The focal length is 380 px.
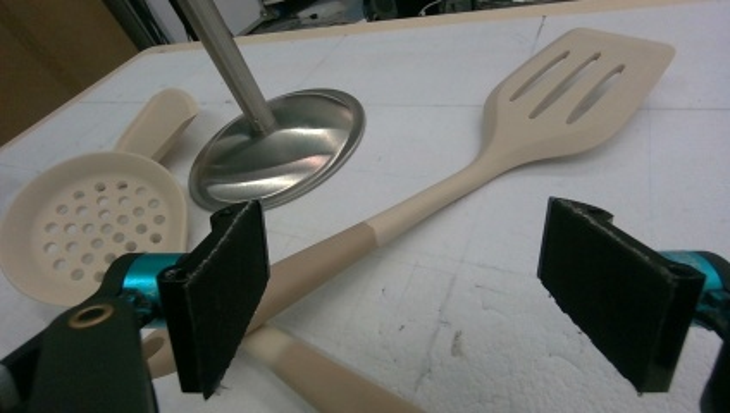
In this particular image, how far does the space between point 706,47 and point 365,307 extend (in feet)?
0.858

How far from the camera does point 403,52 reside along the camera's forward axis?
342mm

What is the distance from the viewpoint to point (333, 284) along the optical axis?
19.0cm

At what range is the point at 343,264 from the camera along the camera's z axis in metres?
0.174

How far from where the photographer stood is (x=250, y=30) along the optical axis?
2.390m

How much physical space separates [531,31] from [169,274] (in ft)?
1.080

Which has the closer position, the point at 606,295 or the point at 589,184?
the point at 606,295

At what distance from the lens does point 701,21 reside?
249 millimetres

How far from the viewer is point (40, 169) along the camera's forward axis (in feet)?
1.310

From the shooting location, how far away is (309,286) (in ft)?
0.550

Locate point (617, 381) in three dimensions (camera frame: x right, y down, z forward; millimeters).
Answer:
(88, 61, 129)

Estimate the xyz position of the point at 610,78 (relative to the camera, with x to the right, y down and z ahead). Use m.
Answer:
(0.141, -0.073, 0.214)

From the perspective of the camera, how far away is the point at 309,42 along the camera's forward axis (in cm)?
42.7

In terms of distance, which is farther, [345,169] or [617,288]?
[345,169]

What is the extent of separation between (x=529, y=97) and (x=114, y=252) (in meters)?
0.270

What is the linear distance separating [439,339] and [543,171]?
109 millimetres

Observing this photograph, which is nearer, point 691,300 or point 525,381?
point 691,300
